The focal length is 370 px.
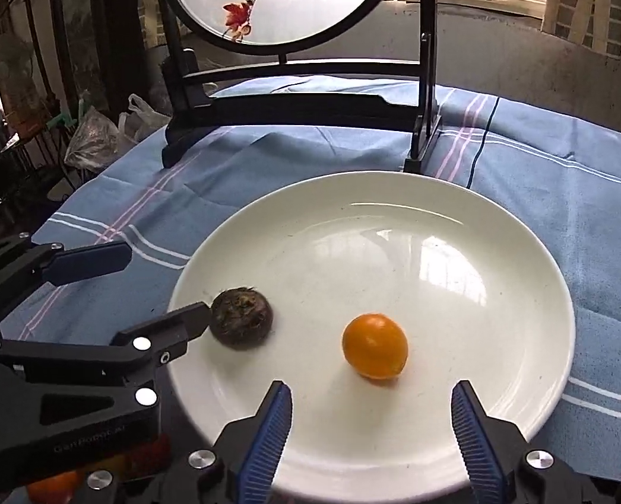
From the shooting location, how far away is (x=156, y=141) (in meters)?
0.547

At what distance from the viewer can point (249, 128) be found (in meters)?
0.507

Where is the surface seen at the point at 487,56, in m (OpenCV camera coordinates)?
(0.458, -0.568, 0.830)

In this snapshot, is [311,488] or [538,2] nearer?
[311,488]

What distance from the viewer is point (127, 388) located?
104 millimetres

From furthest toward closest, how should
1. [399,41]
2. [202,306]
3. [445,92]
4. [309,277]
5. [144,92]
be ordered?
[144,92] > [399,41] > [445,92] > [309,277] > [202,306]

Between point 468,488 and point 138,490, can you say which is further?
point 468,488

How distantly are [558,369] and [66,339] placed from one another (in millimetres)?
365

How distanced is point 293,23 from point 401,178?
233 mm

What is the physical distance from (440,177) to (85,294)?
36.4cm

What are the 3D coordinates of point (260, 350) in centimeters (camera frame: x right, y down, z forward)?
(-3.3, 6.1, 22.4)

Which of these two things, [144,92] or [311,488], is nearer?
[311,488]

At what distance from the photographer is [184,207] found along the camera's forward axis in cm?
37.8

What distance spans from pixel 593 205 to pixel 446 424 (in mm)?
287

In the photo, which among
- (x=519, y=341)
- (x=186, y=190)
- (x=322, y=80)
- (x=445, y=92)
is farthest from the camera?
(x=322, y=80)

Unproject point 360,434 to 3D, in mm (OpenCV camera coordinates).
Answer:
(24, 95, 173)

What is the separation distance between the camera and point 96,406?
0.095 m

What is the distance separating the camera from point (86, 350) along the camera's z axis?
11.1 cm

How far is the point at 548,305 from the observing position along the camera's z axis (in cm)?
18.9

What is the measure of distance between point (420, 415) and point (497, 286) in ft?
0.362

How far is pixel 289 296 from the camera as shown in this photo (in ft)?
0.839

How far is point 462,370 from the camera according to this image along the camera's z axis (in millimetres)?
189

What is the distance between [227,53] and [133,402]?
1.353 metres
